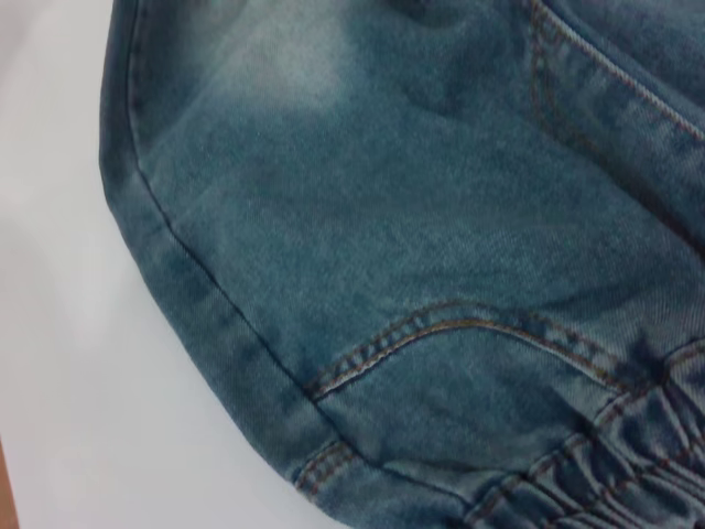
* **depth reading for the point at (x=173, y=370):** 28.2 centimetres
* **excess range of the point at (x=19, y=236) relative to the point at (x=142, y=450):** 8.8 centimetres
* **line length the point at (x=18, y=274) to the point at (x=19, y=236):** 2.5 centimetres
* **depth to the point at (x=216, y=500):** 24.8 centimetres
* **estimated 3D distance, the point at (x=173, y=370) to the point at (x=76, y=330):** 6.3 centimetres
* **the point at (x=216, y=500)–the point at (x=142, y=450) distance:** 4.2 centimetres
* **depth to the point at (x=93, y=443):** 28.0 centimetres
